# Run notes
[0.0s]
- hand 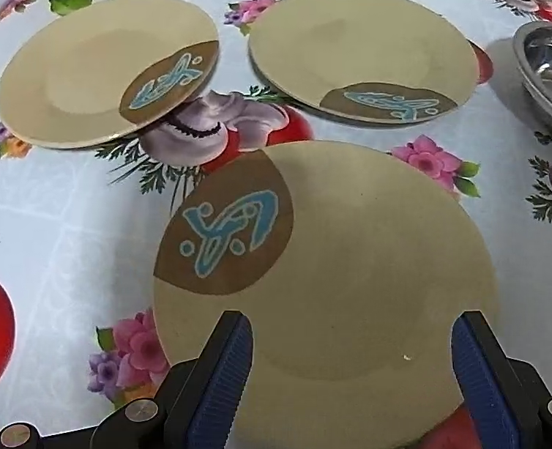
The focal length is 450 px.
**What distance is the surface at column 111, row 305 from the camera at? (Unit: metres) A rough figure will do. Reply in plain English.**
The image puts the surface at column 111, row 305 at a depth of 0.19m.

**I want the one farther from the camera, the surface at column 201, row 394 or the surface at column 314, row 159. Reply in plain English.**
As for the surface at column 201, row 394 and the surface at column 314, row 159, the farther away is the surface at column 314, row 159.

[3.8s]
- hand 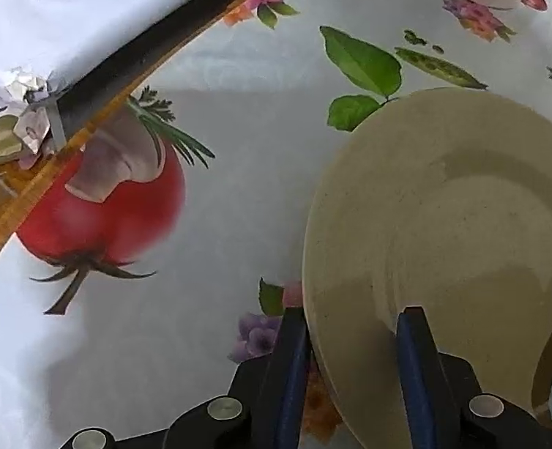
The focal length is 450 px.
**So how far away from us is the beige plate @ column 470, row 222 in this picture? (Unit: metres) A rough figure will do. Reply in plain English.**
The beige plate @ column 470, row 222 lies at roughly 0.15m from the camera.

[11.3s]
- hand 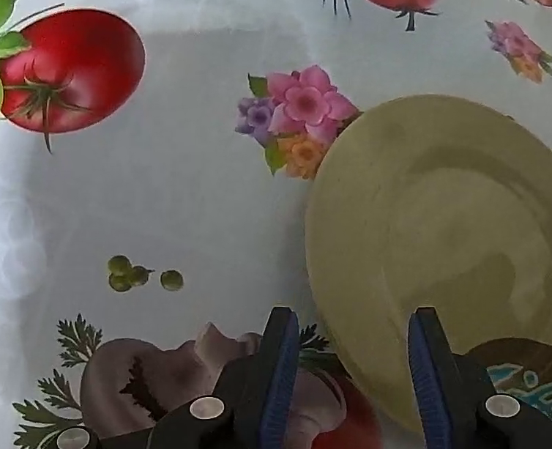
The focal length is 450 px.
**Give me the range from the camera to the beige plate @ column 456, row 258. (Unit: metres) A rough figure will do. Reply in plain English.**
The camera is separated from the beige plate @ column 456, row 258 by 0.16m.

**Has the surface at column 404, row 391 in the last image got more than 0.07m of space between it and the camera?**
Yep

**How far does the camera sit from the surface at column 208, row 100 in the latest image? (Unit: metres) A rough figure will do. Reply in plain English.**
From the lens, the surface at column 208, row 100 in the latest image is about 0.17m away.

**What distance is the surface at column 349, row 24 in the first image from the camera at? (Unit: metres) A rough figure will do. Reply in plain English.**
In camera coordinates, the surface at column 349, row 24 in the first image has a depth of 0.29m.

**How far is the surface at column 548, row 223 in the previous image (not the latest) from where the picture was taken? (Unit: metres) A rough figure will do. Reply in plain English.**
The surface at column 548, row 223 in the previous image (not the latest) appears at a camera distance of 0.15m.

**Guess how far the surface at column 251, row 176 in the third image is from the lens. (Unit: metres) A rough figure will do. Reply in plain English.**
The surface at column 251, row 176 in the third image sits 0.17m from the camera.

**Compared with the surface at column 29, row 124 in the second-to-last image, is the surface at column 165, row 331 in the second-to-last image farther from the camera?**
Nope

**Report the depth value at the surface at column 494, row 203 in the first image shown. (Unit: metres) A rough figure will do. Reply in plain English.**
The surface at column 494, row 203 in the first image shown has a depth from the camera of 0.22m.

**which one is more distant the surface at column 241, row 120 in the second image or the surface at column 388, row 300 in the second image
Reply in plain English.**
Of the surface at column 241, row 120 in the second image and the surface at column 388, row 300 in the second image, the one farther from the camera is the surface at column 241, row 120 in the second image.

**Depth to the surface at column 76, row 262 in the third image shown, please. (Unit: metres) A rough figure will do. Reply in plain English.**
The z-distance from the camera to the surface at column 76, row 262 in the third image shown is 0.14m.

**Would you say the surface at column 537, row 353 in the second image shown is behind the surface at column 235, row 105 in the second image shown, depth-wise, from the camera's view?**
Nope

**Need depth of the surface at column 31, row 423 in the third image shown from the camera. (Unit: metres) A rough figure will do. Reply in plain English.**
The surface at column 31, row 423 in the third image shown has a depth from the camera of 0.12m.

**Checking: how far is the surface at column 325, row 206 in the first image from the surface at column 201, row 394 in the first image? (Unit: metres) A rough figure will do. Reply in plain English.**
Going straight from the surface at column 325, row 206 in the first image to the surface at column 201, row 394 in the first image covers 0.14m.

